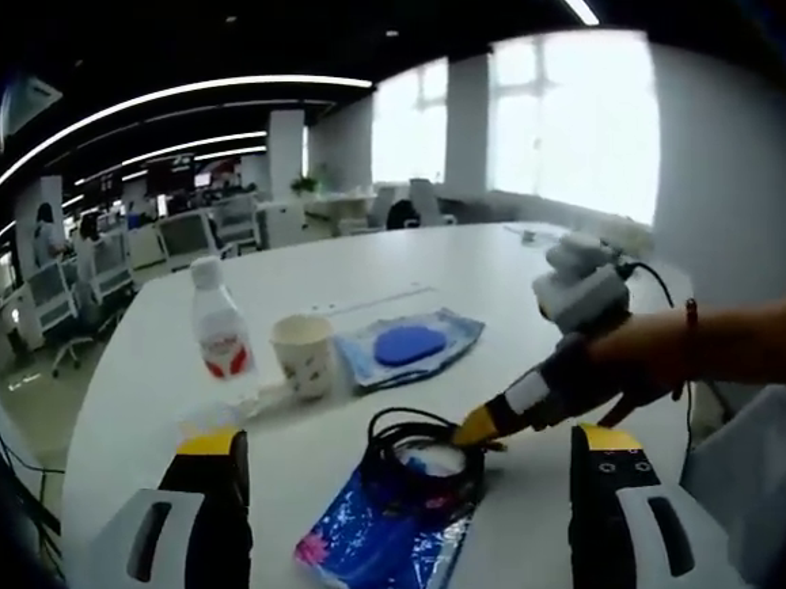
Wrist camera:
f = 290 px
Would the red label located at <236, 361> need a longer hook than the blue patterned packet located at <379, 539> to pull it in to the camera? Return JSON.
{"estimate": "yes"}
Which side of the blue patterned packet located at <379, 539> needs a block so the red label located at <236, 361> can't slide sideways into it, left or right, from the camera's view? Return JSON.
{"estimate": "left"}
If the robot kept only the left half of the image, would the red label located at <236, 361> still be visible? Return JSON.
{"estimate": "yes"}
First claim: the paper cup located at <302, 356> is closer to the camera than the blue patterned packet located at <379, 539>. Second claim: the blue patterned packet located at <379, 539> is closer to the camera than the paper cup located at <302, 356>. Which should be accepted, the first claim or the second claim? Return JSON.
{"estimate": "the second claim"}
